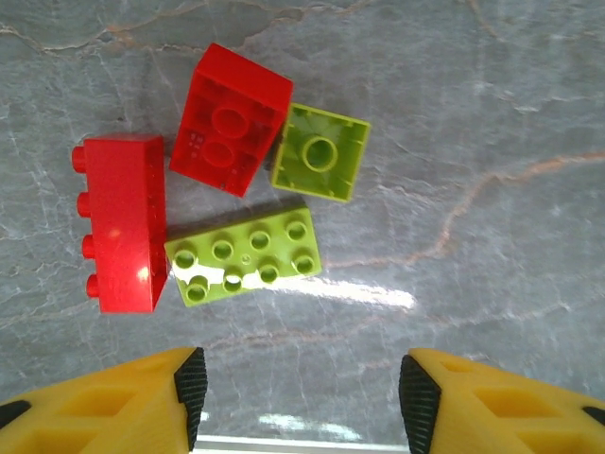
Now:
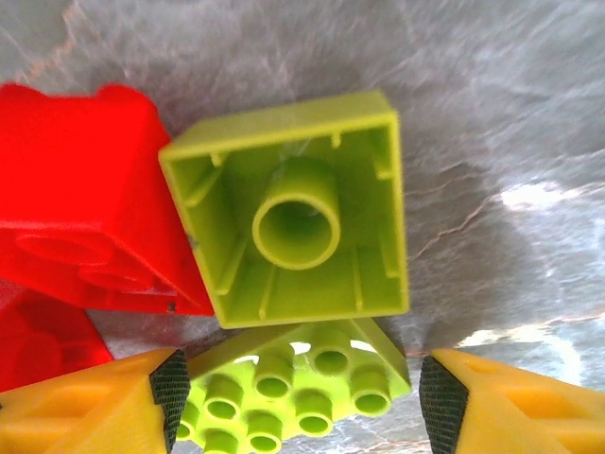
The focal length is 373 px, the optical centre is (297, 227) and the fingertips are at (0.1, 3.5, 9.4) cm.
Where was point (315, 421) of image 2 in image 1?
[271, 273]
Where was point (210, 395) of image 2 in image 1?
[216, 240]
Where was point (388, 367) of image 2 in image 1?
[316, 251]
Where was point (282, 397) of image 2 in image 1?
[264, 248]
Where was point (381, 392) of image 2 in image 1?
[312, 260]
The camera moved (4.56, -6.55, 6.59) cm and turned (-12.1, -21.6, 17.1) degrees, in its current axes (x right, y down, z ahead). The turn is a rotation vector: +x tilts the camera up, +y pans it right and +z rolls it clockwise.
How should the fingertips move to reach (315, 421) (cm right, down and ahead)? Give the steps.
In image 1: (271, 273)
Lens distortion: small
Corrected for the turn = (271, 273) rotated by (12.1, 21.6, -17.1) degrees = (417, 178)
Parallax in y = 178 − 421 = -243 px
Pixels from centre = 178 − 227 = -49 px
Depth = (focal length × move down − pixels from centre × move ahead) ÷ parallax = (373 × (-6.55) − (-49) × 6.59) ÷ (-243) = (-2443.15 − (-322.91)) ÷ (-243) = -2120.24 ÷ (-243) = 8.7 cm
Right of the camera = (x − centre x) × depth ÷ focal length = (315 − 297) × 8.7 ÷ 373 = 0.4 cm
Down from the camera = (y − centre y) × depth ÷ focal length = (421 − 227) × 8.7 ÷ 373 = 4.5 cm
From the fingertips = (right, down, depth) − fingertips = (0.4, 4.5, 8.7) − (0.1, 3.5, 9.4) = (0.3, 1.0, -0.7) cm
Would closing now pinch that exact spot? yes
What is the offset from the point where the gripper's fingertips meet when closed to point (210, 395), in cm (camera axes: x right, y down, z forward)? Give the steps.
In image 1: (216, 240)
Lens distortion: small
Corrected for the turn = (216, 240) rotated by (12.1, 21.6, -17.1) degrees = (352, 163)
Parallax in y = 163 − 395 = -232 px
Pixels from centre = 163 − 227 = -64 px
Depth = (focal length × move down − pixels from centre × move ahead) ÷ parallax = (373 × (-6.55) − (-64) × 6.59) ÷ (-232) = (-2443.15 − (-421.76)) ÷ (-232) = -2021.39 ÷ (-232) = 8.7 cm
Right of the camera = (x − centre x) × depth ÷ focal length = (210 − 297) × 8.7 ÷ 373 = -2.0 cm
Down from the camera = (y − centre y) × depth ÷ focal length = (395 − 227) × 8.7 ÷ 373 = 3.9 cm
From the fingertips = (right, down, depth) − fingertips = (-2.0, 3.9, 8.7) − (0.1, 3.5, 9.4) = (-2.1, 0.4, -0.7) cm
Would closing now pinch that exact spot? maybe
